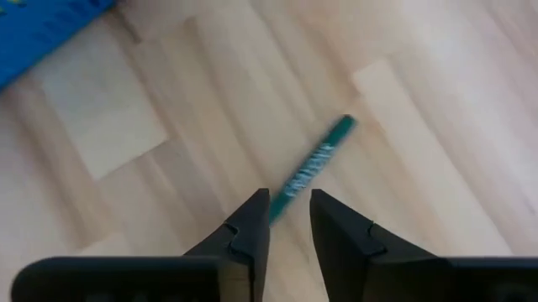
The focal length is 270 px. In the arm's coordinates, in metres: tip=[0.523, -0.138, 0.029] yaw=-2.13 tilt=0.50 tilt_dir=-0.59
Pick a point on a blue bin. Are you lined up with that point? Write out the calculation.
Blue bin: pixel (39, 22)
Where the gripper would land: (287, 197)
Offset right in the image ~ -0.101 m
Offset up in the image ~ 0.070 m
Image right, in the arm's axes = (cos(yaw), sin(yaw)) = (cos(-2.13), sin(-2.13)) = (-0.531, -0.848)
Image up, in the arm's axes = (-sin(yaw), cos(yaw)) = (0.848, -0.531)
Move = offset right * image right + offset up * image up = -0.101 * (-0.531, -0.848) + 0.070 * (0.848, -0.531) = (0.113, 0.048) m
New position = tip + move = (0.523, -0.138) + (0.113, 0.048) = (0.636, -0.090) m
Distance to move = sqrt(0.113**2 + 0.048**2) = 0.123 m
Lined up (within 0.02 m)? 0.123 >= 0.02, so no
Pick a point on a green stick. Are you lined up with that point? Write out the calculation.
Green stick: pixel (313, 164)
Where the gripper would land: (287, 197)
Offset right in the image ~ 0.012 m
Offset up in the image ~ 0.016 m
Image right, in the arm's axes = (cos(yaw), sin(yaw)) = (cos(-2.13), sin(-2.13)) = (-0.531, -0.848)
Image up, in the arm's axes = (-sin(yaw), cos(yaw)) = (0.848, -0.531)
Move = offset right * image right + offset up * image up = 0.012 * (-0.531, -0.848) + 0.016 * (0.848, -0.531) = (0.007, -0.019) m
New position = tip + move = (0.523, -0.138) + (0.007, -0.019) = (0.530, -0.157) m
Distance to move = sqrt(0.007**2 + (-0.019)**2) = 0.02025 m
Lined up (within 0.02 m)? 0.02025 >= 0.02, so no
